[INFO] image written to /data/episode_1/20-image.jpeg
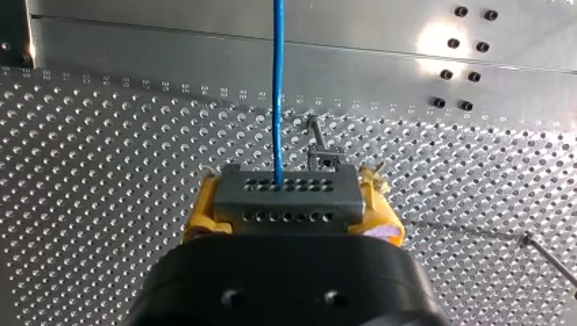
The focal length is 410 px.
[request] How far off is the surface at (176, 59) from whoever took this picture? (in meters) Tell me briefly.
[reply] The camera is 0.413 meters from the surface at (176, 59).
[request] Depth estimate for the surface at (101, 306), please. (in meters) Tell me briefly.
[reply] Depth: 0.528 meters.
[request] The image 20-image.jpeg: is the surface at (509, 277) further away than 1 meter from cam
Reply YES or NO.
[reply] NO.
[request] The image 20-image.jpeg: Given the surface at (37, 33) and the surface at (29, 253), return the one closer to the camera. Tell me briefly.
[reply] The surface at (37, 33) is closer.
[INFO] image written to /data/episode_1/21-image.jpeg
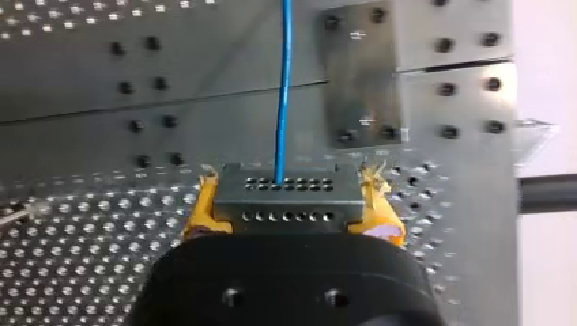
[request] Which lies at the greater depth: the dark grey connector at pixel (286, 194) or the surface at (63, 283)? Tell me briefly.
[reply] The farther one is the surface at (63, 283).
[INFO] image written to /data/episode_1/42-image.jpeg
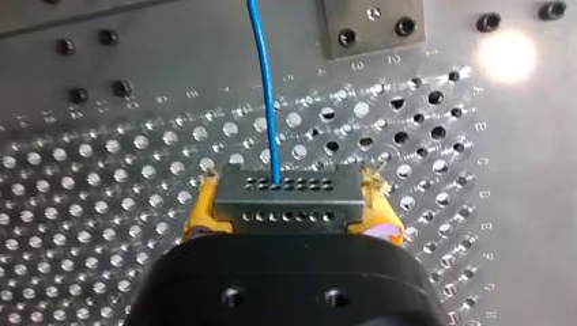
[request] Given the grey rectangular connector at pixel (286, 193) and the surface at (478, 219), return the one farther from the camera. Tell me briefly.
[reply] The farther one is the surface at (478, 219).
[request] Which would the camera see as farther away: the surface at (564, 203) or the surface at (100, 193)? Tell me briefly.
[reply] Farther: the surface at (100, 193)
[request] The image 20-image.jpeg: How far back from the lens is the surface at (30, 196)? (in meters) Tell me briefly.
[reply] It's about 0.468 meters away.
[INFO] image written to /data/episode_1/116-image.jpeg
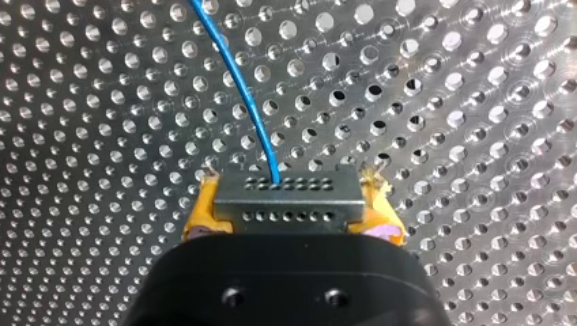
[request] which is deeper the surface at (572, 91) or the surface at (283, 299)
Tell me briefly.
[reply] It would be the surface at (572, 91).
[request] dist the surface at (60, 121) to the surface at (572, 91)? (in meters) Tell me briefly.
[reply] Estimated: 0.311 meters.
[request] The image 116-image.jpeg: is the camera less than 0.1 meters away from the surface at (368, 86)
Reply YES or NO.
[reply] NO.
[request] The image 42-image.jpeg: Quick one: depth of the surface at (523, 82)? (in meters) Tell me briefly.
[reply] 0.220 meters, roughly.
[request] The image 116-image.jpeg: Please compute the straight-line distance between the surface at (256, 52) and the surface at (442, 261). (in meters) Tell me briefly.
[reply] I get 0.173 meters.
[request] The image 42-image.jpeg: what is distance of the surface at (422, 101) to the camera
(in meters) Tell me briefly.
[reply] Looks like 0.231 meters.
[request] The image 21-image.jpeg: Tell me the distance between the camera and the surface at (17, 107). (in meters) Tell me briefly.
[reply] Depth: 0.351 meters.
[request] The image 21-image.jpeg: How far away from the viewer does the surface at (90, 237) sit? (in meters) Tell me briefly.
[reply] Somewhere near 0.369 meters.
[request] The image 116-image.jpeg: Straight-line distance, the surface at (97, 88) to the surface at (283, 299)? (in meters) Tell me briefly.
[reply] I'd say 0.246 meters.
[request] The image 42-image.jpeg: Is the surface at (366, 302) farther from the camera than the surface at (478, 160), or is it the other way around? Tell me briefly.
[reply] I'd go with the surface at (478, 160).
